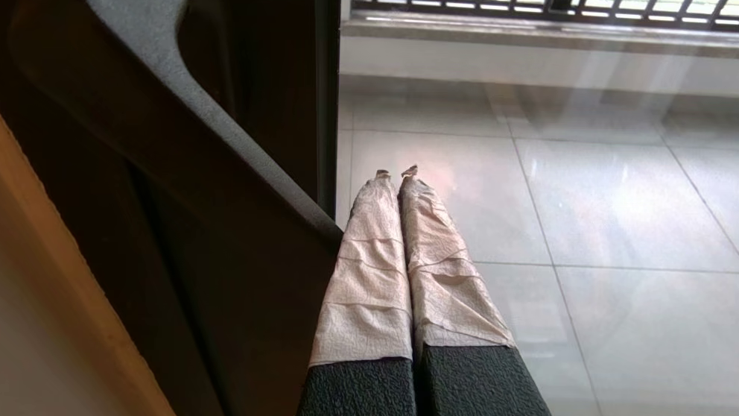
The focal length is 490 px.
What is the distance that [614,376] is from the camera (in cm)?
124.3

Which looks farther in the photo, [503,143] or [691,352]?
[503,143]

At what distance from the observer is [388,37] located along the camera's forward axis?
183.4 centimetres

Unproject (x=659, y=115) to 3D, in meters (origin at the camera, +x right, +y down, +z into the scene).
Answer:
(1.180, -0.377, 2.010)

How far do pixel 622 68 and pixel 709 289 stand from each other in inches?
35.71

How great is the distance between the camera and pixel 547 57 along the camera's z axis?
1.880 m

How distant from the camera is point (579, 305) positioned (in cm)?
139.0

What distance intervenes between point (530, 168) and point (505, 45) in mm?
484

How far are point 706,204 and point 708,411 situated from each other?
799 mm

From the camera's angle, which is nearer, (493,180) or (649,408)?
(649,408)

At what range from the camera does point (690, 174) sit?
71.21 inches

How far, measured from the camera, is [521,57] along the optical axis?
188.1cm

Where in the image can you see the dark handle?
[211, 111]

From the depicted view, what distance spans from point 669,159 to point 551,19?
0.695 m

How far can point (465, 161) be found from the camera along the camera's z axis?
1785mm

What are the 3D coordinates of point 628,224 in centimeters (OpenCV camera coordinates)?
(85.0, 5.6, 161.4)

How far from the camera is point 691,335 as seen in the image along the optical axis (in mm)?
1339
